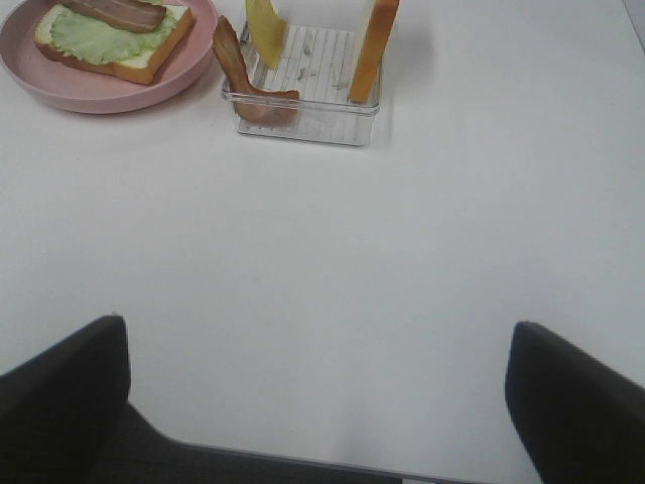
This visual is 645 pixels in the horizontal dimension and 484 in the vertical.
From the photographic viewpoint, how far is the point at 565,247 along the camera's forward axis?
392mm

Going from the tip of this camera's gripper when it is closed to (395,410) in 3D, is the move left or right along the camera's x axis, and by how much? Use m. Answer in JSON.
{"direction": "right", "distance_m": 0.046}

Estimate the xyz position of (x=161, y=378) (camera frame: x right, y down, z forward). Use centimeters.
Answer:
(-10.4, 10.0, 32.6)

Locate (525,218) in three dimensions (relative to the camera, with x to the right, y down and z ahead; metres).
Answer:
(0.163, -0.004, 0.407)

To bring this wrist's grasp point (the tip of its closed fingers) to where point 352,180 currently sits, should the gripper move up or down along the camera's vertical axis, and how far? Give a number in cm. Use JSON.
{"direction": "up", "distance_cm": 6.8}

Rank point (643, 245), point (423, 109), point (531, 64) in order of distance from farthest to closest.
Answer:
point (531, 64) > point (423, 109) > point (643, 245)

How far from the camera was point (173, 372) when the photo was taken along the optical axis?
329 millimetres

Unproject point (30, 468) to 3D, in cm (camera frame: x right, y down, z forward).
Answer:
(-4.6, 3.9, 8.1)

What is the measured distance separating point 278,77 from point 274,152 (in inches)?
3.95

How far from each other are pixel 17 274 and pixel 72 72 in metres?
0.22

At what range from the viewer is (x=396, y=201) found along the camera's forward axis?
0.41m

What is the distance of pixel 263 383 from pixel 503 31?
17.67 inches

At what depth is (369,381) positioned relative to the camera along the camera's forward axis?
32.9 centimetres

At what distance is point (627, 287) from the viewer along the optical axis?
37.4 cm

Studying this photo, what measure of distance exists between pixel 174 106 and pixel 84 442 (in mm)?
411

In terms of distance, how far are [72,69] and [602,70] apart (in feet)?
1.72

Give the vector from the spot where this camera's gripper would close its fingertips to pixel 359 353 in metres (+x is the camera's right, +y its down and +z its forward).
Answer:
(0.024, 0.056, 0.219)

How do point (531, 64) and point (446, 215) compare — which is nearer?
point (446, 215)

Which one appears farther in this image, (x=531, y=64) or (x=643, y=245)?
(x=531, y=64)

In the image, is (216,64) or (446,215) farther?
(216,64)

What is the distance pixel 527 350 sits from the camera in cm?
11.2

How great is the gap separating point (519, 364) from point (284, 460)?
225 millimetres

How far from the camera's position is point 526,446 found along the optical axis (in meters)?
0.11

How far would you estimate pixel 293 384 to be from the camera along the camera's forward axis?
32.7 centimetres

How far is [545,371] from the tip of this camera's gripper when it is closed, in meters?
0.05

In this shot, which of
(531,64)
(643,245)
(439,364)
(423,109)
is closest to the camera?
(439,364)

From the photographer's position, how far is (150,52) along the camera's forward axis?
0.47m
